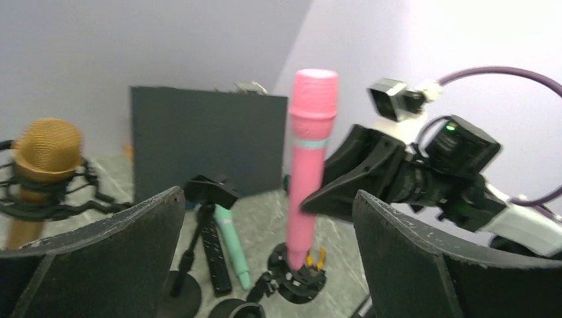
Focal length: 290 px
Question: I want to know how far the gold microphone is from the camera. In cm, please. A rough figure will do. Just the number.
Answer: 24

Question: Checking alignment with the gold microphone: does the arm go left or right?
Answer: left

